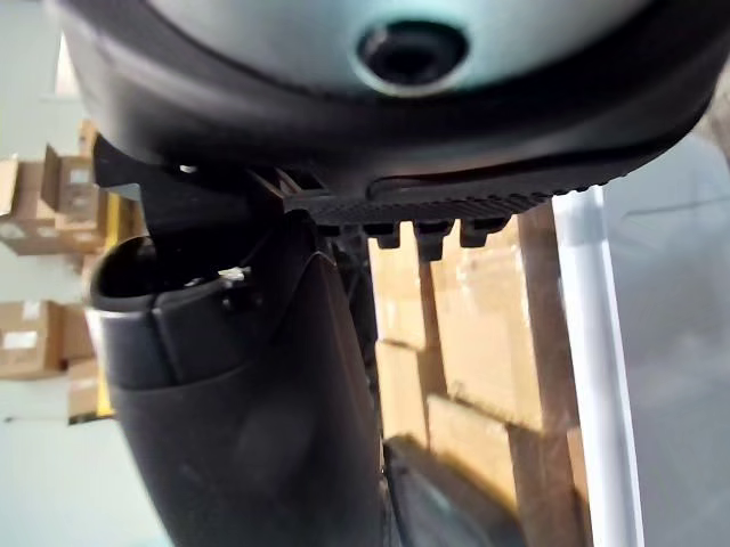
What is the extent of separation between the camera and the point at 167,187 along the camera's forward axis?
60 millimetres

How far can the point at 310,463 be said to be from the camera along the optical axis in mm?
65

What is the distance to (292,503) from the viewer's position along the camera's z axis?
0.207ft

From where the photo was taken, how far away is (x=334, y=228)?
9.8 cm

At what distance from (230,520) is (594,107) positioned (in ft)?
0.286

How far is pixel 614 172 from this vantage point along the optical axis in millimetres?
61

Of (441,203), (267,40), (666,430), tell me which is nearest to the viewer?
(267,40)

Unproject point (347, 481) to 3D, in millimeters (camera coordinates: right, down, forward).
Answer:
(-5, 44, 74)

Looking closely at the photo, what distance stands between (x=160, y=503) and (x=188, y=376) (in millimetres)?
26

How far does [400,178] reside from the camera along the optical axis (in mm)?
61

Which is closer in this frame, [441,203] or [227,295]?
[227,295]

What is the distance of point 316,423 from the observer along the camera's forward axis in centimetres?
6.5

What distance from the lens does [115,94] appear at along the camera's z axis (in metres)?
0.049

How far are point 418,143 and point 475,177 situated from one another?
13mm

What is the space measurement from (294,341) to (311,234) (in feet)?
0.086

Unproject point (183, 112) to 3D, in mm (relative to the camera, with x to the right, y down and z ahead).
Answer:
(-27, -24, 50)

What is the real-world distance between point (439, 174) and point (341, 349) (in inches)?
1.65

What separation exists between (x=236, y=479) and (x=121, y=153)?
60 millimetres

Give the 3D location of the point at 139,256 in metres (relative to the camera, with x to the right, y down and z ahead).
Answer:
(-0.042, -0.004, 0.062)

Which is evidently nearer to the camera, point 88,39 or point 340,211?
point 88,39

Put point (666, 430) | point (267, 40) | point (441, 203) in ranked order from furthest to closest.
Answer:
point (666, 430)
point (441, 203)
point (267, 40)

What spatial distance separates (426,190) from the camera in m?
0.066

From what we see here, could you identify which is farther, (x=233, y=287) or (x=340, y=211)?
(x=340, y=211)
